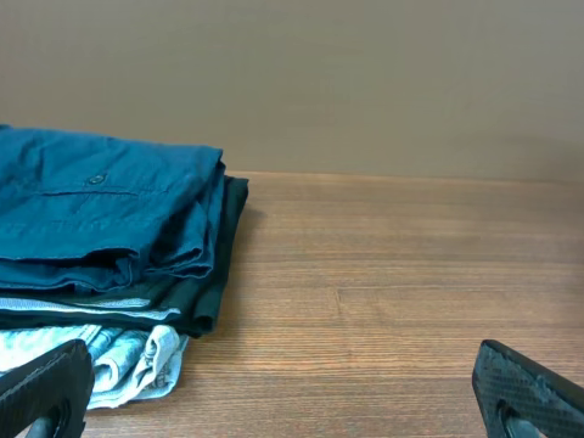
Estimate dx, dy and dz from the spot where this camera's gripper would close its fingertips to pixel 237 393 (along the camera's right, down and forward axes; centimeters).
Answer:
(-3.6, 9.0, 18.4)

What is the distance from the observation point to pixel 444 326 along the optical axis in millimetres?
352

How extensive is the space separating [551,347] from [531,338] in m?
0.02

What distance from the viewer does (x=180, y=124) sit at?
0.58 meters

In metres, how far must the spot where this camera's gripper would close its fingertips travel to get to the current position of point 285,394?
0.21

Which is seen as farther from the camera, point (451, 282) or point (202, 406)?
point (451, 282)

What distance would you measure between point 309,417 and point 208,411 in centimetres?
6.9

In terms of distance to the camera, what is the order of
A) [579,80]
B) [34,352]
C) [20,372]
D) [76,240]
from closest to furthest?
[20,372], [34,352], [76,240], [579,80]

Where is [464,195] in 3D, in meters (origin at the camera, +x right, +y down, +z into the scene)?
(0.257, -0.035, 0.592)

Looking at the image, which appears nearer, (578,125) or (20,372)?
(20,372)

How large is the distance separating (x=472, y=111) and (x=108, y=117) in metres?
0.54

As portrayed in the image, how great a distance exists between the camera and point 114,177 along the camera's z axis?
14.72 inches

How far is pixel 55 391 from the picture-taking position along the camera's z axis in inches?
3.13

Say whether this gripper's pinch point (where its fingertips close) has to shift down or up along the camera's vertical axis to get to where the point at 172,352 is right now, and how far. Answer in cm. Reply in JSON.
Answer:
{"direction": "down", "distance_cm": 5.8}

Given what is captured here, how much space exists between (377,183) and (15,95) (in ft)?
1.77

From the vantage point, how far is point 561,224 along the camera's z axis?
1.745 ft

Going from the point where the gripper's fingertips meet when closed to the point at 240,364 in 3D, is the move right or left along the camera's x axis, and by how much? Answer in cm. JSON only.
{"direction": "left", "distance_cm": 3.7}

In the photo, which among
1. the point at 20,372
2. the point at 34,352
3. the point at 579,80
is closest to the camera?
the point at 20,372

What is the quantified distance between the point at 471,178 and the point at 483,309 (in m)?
0.33

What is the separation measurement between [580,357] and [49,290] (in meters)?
0.42

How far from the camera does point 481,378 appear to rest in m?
0.09

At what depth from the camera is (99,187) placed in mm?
355

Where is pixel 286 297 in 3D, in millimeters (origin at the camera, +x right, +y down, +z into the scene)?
(-5, 74, 372)

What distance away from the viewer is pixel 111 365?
256 mm

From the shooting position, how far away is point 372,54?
54.0cm

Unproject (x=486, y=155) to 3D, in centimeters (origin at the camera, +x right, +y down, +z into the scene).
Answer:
(30.8, -10.2, 62.9)

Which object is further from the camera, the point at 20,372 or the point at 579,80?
the point at 579,80
